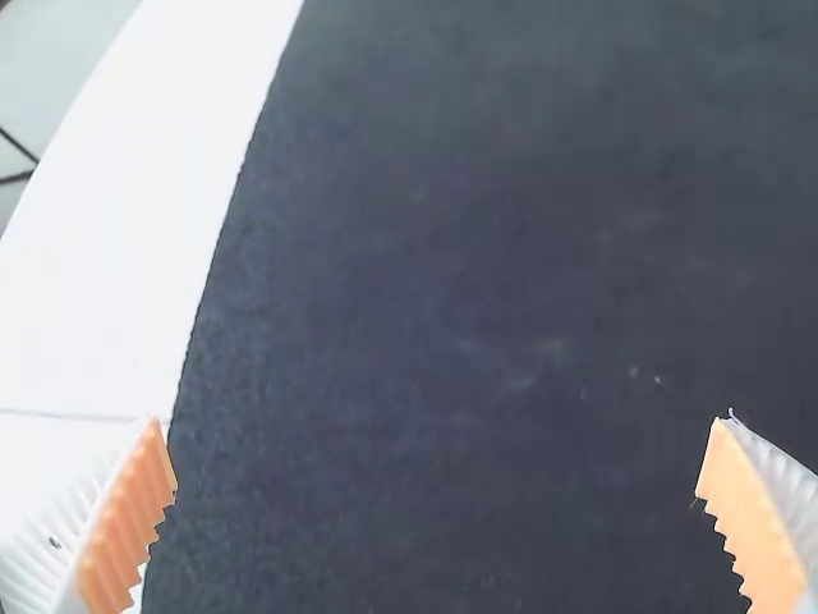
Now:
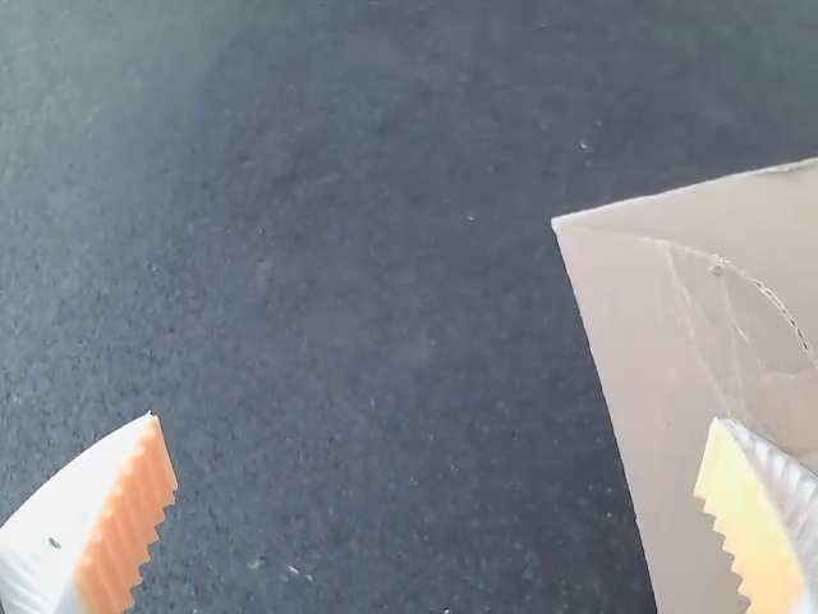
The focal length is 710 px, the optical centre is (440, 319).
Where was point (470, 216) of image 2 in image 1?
[769, 221]
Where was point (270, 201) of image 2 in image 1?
[651, 178]
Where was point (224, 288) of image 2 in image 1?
[622, 217]
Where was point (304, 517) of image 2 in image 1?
[668, 351]
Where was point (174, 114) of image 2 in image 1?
[576, 107]
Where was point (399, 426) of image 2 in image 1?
[727, 316]
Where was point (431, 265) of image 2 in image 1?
[747, 240]
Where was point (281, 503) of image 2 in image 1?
[655, 341]
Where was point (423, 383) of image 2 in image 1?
[742, 297]
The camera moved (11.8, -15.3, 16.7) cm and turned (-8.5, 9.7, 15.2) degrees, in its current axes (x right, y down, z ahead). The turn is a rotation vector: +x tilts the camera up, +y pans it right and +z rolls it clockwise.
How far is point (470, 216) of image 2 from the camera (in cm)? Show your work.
Same point in image 1: (769, 221)
Lens distortion: too large to triangulate
Depth: about 33.4 cm
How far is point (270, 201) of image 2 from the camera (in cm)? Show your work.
Same point in image 1: (651, 178)
Lens distortion: too large to triangulate
Depth: about 34.4 cm
